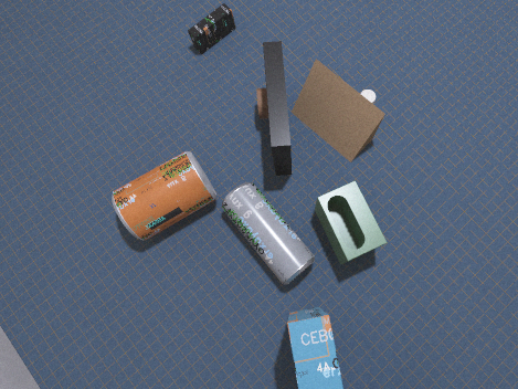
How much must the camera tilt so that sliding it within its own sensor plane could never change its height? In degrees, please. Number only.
15
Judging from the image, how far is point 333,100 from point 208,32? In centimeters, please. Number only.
21.7
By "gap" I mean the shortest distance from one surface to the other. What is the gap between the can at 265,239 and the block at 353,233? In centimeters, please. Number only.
2.9
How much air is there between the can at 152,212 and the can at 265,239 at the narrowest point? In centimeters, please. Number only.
1.1
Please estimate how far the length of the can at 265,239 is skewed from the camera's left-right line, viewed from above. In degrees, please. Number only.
51
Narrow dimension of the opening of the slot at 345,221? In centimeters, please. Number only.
2.6
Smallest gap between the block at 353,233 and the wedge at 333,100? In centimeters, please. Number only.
4.8
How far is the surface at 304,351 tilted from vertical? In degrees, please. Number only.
90
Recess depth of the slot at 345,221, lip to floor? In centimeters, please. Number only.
4.8
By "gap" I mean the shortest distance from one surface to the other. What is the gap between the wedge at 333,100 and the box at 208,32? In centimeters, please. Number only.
16.3
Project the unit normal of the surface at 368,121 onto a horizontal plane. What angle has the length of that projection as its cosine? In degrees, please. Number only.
31
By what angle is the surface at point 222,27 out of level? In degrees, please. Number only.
90
